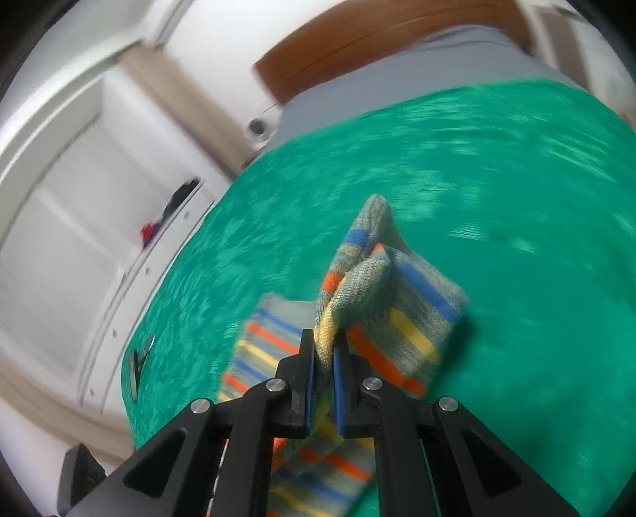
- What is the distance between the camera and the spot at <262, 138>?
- 181.0 cm
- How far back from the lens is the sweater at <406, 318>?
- 12.8 cm
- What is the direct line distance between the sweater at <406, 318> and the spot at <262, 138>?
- 210.7 cm
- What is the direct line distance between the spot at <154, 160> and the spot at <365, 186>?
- 247.4 cm
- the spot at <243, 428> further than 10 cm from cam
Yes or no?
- No
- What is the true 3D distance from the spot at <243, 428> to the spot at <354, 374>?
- 4.6 cm
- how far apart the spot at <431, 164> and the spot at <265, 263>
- 33.4 cm
